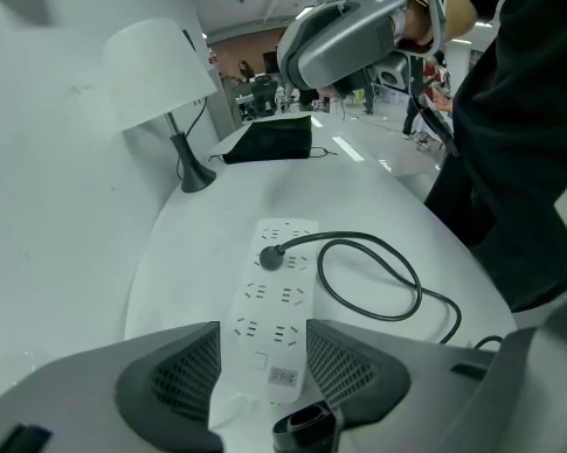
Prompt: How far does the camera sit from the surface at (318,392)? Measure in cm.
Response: 13.7 centimeters or so.

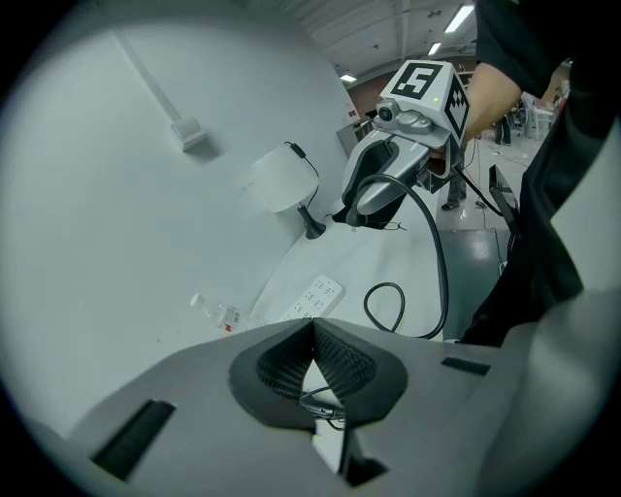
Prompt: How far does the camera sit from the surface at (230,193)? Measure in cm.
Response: 44.8 centimeters or so.

